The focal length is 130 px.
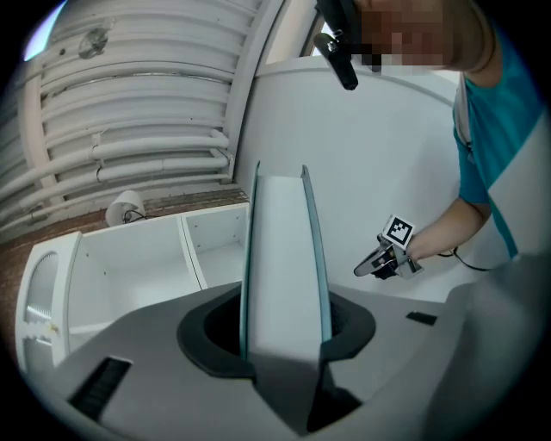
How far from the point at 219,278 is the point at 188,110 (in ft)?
4.52

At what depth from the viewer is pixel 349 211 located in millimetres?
556

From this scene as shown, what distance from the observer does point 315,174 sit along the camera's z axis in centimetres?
66.0

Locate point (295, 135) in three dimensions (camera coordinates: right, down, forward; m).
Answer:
(0.127, -0.504, 0.700)

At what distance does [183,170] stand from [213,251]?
71.9 cm

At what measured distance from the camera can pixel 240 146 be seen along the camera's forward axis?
3.958ft

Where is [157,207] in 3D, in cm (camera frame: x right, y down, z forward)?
(-87.1, -9.0, 78.0)

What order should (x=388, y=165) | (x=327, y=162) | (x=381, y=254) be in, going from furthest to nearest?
(x=327, y=162) > (x=388, y=165) > (x=381, y=254)

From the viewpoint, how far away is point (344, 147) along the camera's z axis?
1.672 ft

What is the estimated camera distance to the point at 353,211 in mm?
543

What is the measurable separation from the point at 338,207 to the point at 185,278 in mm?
764

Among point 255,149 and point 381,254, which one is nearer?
point 381,254

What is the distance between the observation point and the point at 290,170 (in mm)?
785

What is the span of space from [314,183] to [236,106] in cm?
100.3

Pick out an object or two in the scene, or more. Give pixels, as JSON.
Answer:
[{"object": "book", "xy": [284, 250]}]

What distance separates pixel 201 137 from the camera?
0.76m

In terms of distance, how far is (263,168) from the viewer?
38.79 inches

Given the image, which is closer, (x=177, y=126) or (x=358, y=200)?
(x=358, y=200)
